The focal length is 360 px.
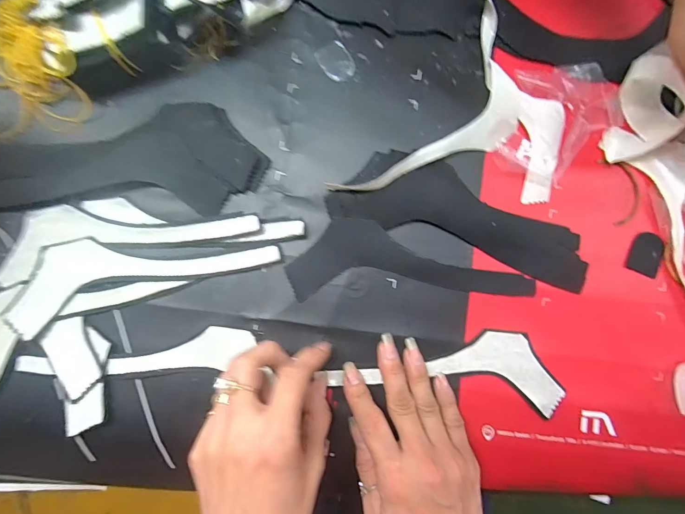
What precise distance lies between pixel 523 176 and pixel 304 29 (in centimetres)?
20.8

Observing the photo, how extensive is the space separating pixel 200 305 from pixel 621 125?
358 mm

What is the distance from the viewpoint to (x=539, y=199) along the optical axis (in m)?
0.282

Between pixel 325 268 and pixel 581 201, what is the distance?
20.9cm

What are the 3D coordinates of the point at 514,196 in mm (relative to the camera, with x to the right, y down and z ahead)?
(137, -48, 282)

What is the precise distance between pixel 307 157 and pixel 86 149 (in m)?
0.159

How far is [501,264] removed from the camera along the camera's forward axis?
27.6cm

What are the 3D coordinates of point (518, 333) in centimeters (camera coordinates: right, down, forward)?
(13.6, 5.9, 27.1)

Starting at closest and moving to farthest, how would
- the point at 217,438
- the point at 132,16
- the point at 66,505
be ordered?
the point at 217,438
the point at 132,16
the point at 66,505

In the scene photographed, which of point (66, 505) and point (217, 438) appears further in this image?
point (66, 505)

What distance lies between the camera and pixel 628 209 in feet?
0.930

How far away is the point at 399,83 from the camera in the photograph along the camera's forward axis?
0.939ft

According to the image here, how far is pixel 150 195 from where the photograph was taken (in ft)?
0.895

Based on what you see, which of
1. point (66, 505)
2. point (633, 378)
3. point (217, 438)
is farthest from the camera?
point (66, 505)

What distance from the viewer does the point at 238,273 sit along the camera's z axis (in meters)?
0.272

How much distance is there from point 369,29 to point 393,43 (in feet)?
0.072

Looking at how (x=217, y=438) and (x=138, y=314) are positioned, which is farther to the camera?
(x=138, y=314)

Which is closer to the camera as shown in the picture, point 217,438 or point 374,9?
point 217,438

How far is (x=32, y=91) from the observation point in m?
0.277

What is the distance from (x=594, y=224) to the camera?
281 millimetres

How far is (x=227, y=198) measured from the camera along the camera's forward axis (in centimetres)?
27.8

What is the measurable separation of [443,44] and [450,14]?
0.026m

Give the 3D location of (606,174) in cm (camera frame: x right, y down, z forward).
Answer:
(21.2, -6.6, 28.2)
